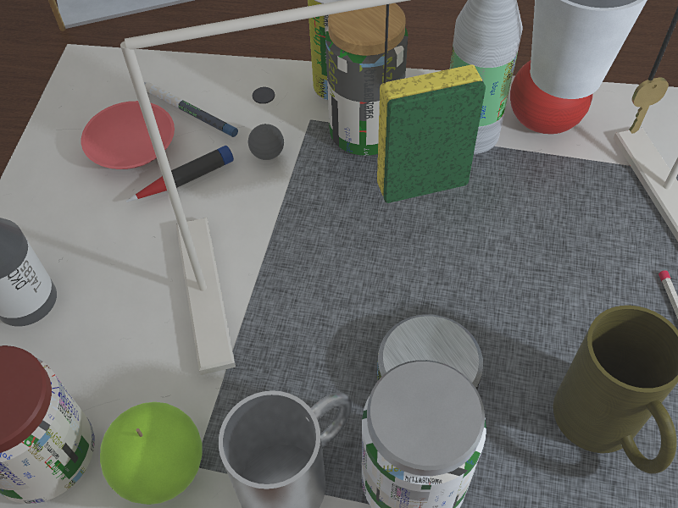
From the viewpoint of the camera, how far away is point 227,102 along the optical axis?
32.89 inches

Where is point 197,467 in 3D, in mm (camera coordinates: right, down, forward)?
(-105, 160, 570)

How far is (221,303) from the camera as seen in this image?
67.5cm

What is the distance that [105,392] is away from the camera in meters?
0.641

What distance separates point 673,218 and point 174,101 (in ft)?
1.712

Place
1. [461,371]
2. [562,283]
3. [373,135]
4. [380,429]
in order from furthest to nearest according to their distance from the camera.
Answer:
[373,135], [562,283], [461,371], [380,429]

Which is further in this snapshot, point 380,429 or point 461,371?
point 461,371

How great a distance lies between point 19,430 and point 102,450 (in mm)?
70

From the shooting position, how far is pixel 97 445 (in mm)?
615

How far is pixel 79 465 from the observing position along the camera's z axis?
585 mm

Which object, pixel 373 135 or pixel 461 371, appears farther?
pixel 373 135

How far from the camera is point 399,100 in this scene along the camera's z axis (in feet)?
1.725

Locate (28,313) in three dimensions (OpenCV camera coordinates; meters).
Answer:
(-0.272, 0.052, 0.668)

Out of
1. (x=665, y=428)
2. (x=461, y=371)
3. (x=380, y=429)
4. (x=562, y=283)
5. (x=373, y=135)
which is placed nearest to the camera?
(x=380, y=429)

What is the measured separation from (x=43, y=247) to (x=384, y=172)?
1.150ft

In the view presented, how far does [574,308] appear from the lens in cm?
67.7

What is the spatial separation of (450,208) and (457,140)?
0.178 meters

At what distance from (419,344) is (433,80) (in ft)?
0.701

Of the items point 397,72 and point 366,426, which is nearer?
point 366,426

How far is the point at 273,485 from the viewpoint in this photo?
0.493 meters

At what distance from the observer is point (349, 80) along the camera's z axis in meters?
0.700

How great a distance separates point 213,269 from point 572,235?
0.338 meters

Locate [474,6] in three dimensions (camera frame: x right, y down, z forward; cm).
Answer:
(11.7, -21.5, 66.0)
